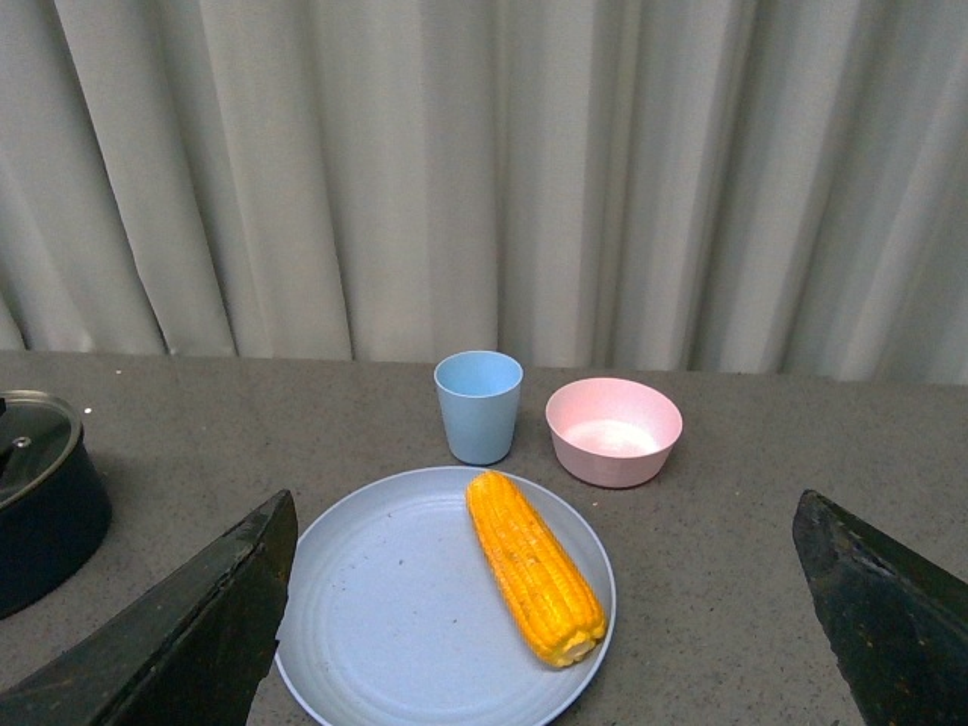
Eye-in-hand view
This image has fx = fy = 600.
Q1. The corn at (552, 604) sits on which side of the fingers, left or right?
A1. right

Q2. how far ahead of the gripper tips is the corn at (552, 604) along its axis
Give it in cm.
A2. 16.7

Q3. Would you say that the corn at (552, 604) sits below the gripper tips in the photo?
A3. yes

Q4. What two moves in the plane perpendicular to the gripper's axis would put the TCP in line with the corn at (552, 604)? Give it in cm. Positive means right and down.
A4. (3.2, 23.3)

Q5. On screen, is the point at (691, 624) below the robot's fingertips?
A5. yes

